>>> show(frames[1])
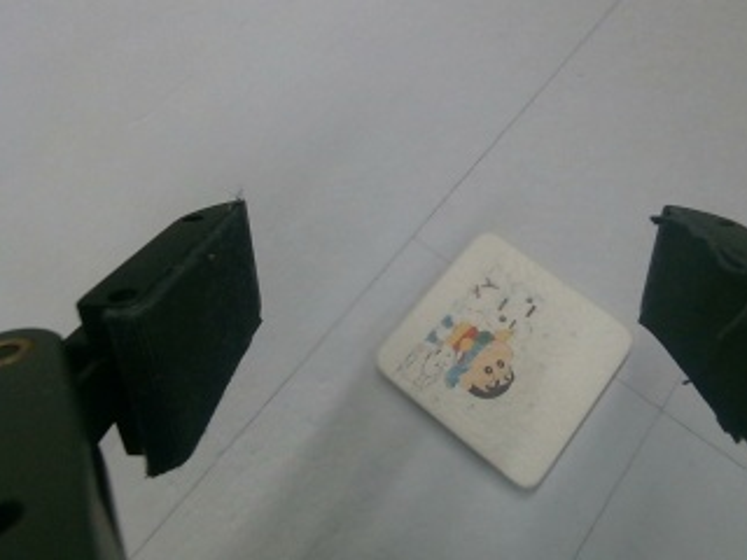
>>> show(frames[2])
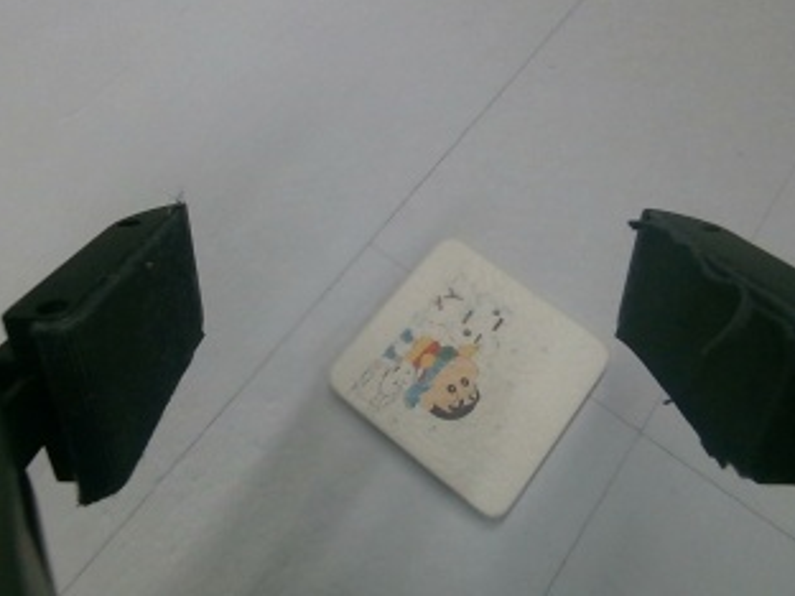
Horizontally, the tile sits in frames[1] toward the right.
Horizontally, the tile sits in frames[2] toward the right.
